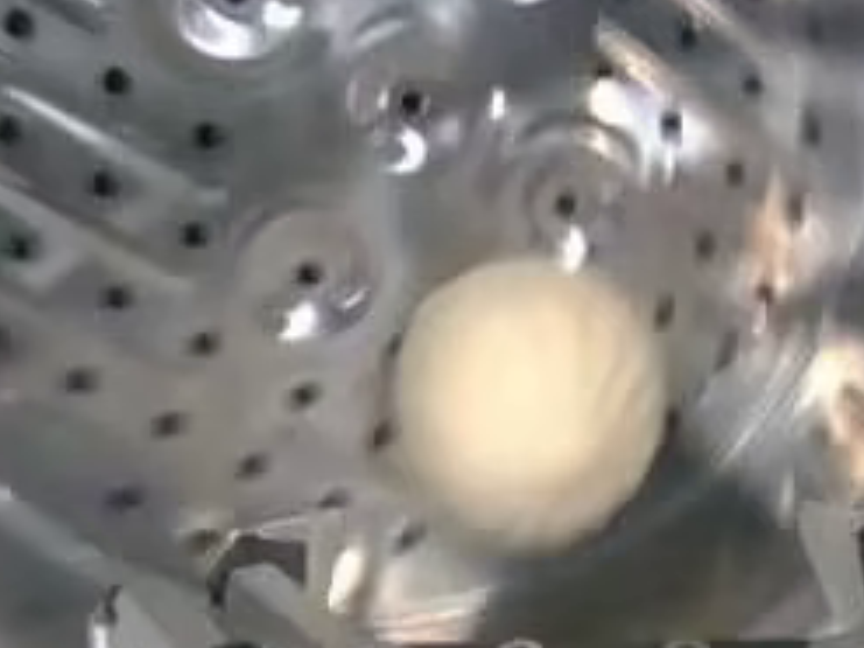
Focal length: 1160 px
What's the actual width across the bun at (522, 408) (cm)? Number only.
6.9
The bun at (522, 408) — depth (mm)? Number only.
281
